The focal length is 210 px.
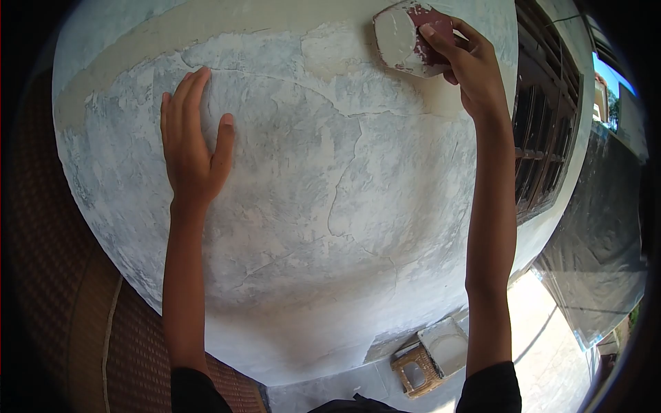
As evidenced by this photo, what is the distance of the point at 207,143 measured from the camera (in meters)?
0.216

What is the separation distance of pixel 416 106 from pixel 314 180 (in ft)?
0.599

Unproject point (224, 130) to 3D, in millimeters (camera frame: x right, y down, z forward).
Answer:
(-110, -85, 188)

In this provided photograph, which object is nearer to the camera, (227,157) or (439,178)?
(227,157)

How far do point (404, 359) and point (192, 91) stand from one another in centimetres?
152.6

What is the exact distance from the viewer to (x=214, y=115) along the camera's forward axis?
199mm

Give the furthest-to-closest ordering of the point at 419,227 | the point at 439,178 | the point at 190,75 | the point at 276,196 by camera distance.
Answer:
the point at 419,227 → the point at 439,178 → the point at 276,196 → the point at 190,75

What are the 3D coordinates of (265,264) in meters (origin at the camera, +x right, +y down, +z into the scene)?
(-0.113, 0.094, 0.354)

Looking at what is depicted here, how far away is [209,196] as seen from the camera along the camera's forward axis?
21.2 centimetres

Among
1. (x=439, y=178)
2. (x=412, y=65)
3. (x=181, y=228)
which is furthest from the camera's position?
(x=439, y=178)

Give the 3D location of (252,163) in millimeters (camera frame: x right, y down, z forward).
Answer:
(-97, -61, 250)

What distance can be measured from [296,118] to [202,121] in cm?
11.4

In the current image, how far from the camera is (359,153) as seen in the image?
0.920ft

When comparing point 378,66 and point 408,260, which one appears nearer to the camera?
point 378,66

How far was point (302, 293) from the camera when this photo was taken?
43.9cm

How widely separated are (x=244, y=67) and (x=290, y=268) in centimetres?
33.0

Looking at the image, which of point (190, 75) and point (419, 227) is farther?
point (419, 227)

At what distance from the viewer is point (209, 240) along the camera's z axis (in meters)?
0.295

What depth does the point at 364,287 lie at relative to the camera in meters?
0.490

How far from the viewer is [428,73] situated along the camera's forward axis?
19.0cm

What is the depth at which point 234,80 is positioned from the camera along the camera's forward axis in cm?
18.3

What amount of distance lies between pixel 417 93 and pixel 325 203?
212 mm

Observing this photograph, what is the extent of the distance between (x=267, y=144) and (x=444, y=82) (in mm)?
274
